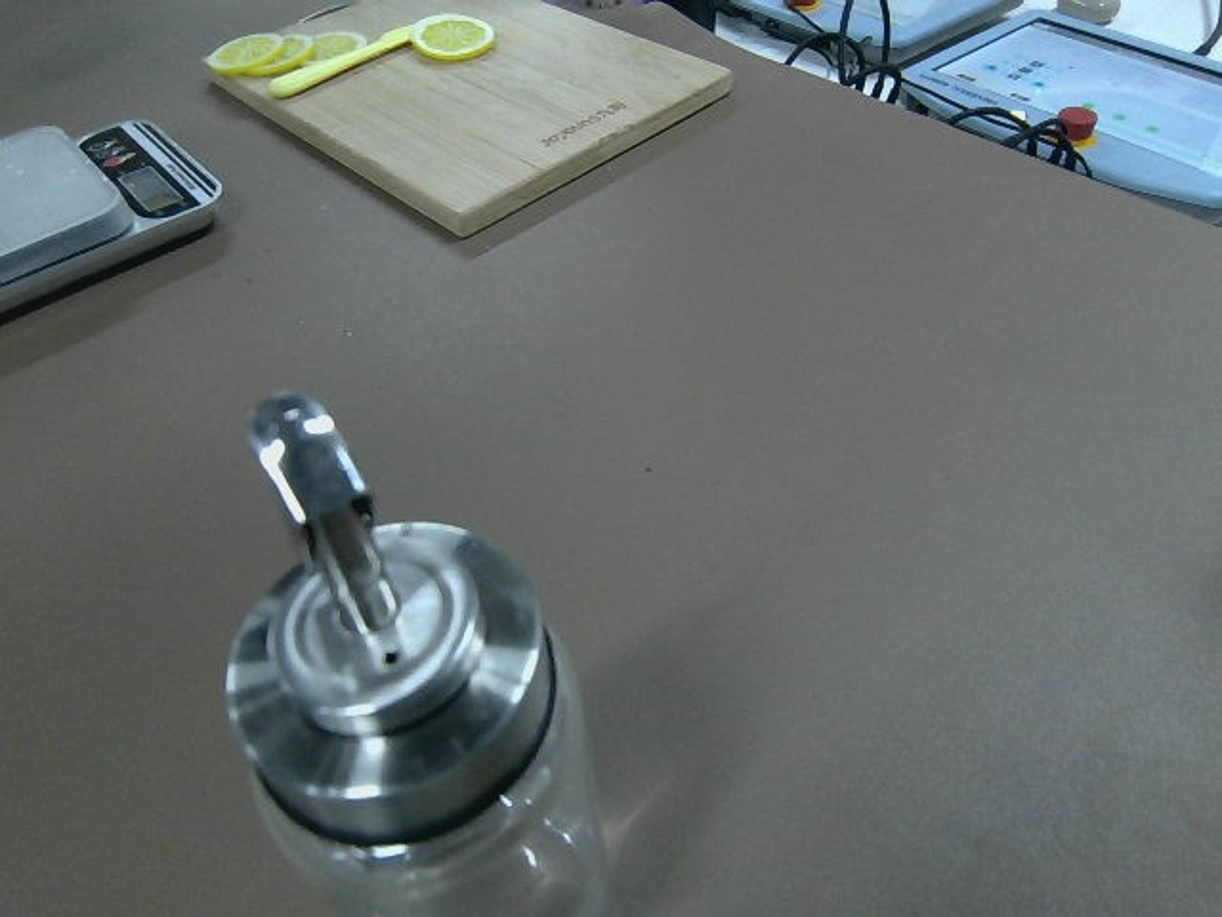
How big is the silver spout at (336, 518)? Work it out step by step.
Physical size ≈ 3.9 cm
Opposite edges: (274, 396), (389, 622)
Size in pixels = √((389 − 274)² + (622 − 396)²) = 254 px
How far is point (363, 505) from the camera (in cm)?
12.2
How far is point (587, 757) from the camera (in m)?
0.30
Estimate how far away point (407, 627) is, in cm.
13.7
